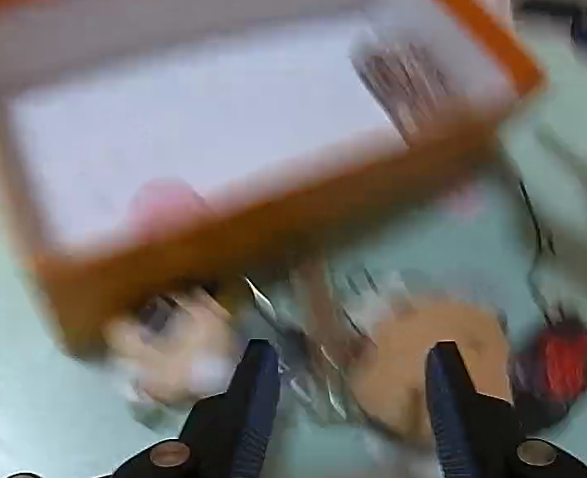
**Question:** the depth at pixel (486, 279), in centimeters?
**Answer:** 24.0 centimeters

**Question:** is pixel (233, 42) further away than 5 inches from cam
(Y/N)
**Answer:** Y

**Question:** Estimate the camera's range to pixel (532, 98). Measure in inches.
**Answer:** 9.1 inches

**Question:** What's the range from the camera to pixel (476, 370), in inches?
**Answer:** 6.4 inches

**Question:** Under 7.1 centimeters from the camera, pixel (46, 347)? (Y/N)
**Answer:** N

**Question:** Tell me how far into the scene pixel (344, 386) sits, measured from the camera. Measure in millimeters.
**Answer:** 189 millimeters

